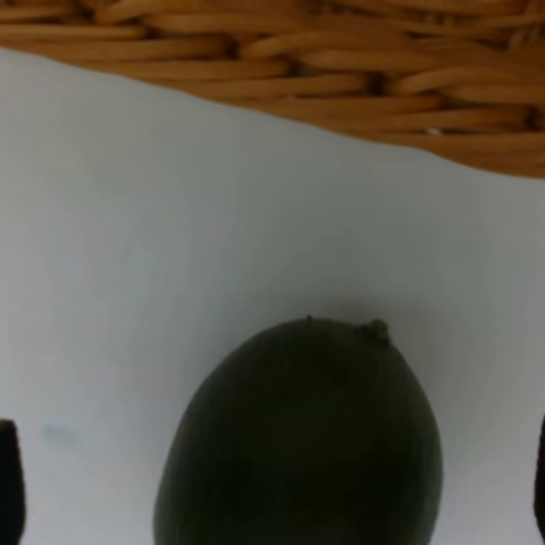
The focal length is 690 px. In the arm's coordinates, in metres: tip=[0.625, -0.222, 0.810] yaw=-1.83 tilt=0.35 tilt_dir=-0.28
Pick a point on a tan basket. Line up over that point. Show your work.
Tan basket: pixel (502, 85)
Where the gripper would land: (257, 359)
Gap right in the image ≈ 0.056 m
Gap up in the image ≈ 0.073 m
Image right, in the arm's axes = (cos(yaw), sin(yaw)) = (cos(-1.83), sin(-1.83)) = (-0.256, -0.967)
Image up, in the arm's axes = (-sin(yaw), cos(yaw)) = (0.967, -0.256)
Move = gap right * image right + gap up * image up = 0.056 * (-0.256, -0.967) + 0.073 * (0.967, -0.256) = (0.056, -0.073) m
Goal = tip + move = (0.625, -0.222) + (0.056, -0.073) = (0.681, -0.295) m
Length of the move = sqrt(0.056^2 + (-0.073)^2) = 0.092 m
Already lined up (within 0.02 m)? 0.092 >= 0.02, so no
